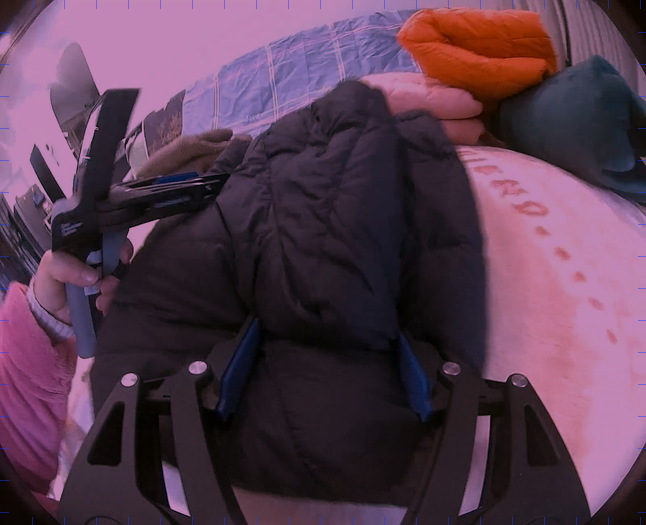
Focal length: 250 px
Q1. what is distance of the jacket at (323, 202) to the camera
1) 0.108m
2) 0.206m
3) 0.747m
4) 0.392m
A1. 1)

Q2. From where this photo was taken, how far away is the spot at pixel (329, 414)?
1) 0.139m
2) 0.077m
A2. 2)

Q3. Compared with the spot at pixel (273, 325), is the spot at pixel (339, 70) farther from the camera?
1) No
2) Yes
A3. 2)

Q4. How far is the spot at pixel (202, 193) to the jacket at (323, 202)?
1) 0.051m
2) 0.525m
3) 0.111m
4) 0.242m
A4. 3)

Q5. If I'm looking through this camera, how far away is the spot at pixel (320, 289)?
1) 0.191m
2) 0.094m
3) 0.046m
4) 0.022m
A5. 2)

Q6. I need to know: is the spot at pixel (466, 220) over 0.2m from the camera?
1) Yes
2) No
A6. 2)

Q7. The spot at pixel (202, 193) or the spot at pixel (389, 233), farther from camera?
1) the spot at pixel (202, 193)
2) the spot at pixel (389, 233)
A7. 1)

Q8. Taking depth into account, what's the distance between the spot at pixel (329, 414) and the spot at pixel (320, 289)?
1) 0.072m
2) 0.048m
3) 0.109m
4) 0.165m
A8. 2)

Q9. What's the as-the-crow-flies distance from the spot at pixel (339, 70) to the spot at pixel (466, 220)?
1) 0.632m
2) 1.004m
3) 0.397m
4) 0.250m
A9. 2)

